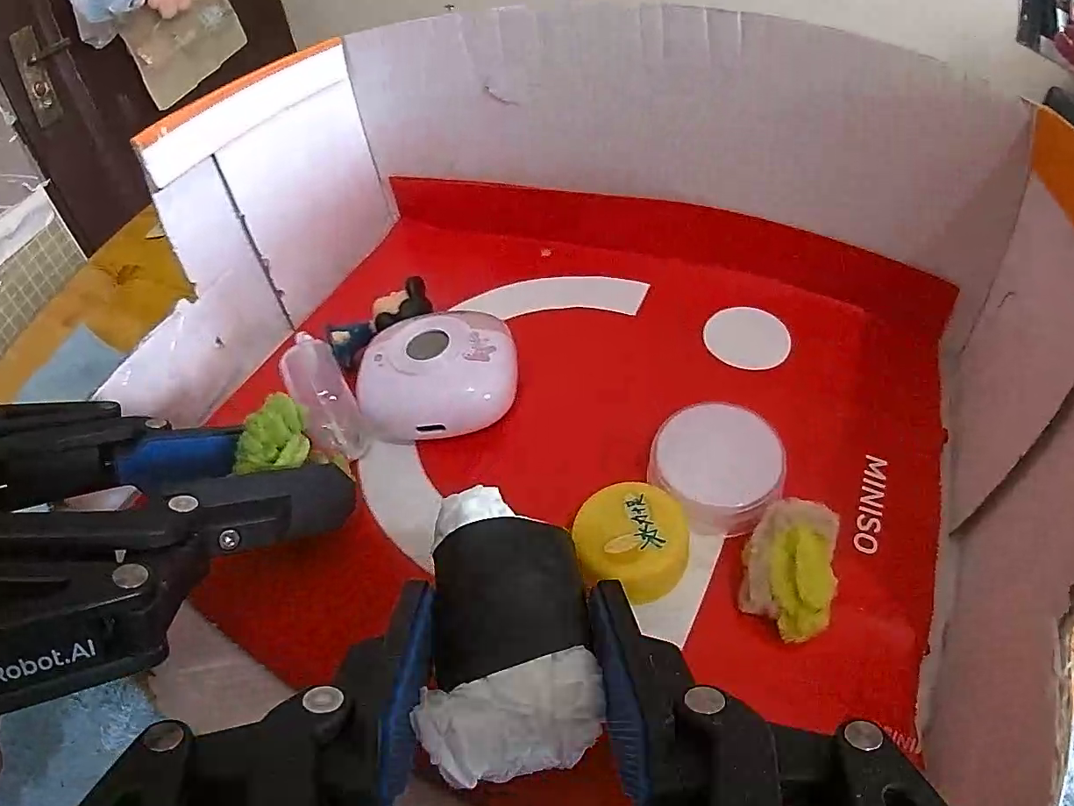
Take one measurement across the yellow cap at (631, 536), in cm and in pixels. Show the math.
Actual span ≈ 3.1 cm
Endpoints: (616, 483), (650, 603)
Apparent span = sqrt((650 - 616)^2 + (603 - 483)^2) = 125 px
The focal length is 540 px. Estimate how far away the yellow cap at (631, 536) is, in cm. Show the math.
Distance = focal length * actual span / apparent span = 540 * 3.1 / 125 = 13.4 cm
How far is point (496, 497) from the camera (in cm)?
12.3
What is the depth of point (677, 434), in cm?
14.6
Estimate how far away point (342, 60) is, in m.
0.187
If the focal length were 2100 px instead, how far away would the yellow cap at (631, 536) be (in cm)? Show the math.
Distance = focal length * actual span / apparent span = 2100 * 3.1 / 125 = 52.1 cm
